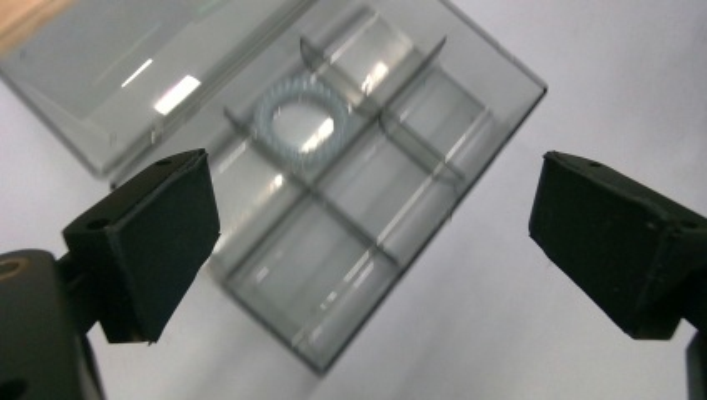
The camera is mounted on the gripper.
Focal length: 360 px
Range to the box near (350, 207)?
20.9 centimetres
